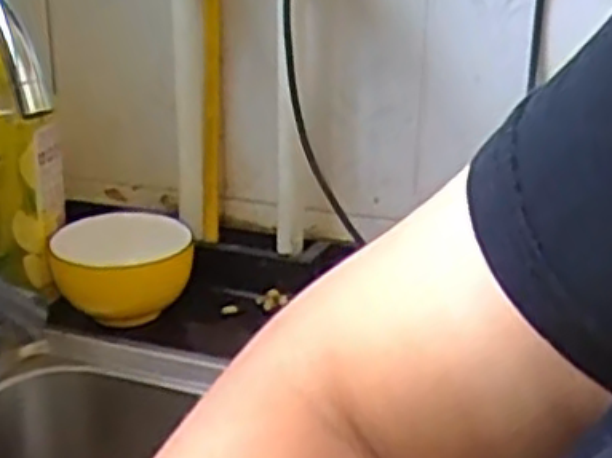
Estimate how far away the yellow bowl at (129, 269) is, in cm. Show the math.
Opposite edges: (49, 263), (193, 263)
Actual size ~ 13.7 cm
Apparent size = 193 - 49 = 144 px
Focal length ~ 970 px
Depth = focal length * actual size / apparent size = 970 * 13.7 / 144 = 92.3 cm
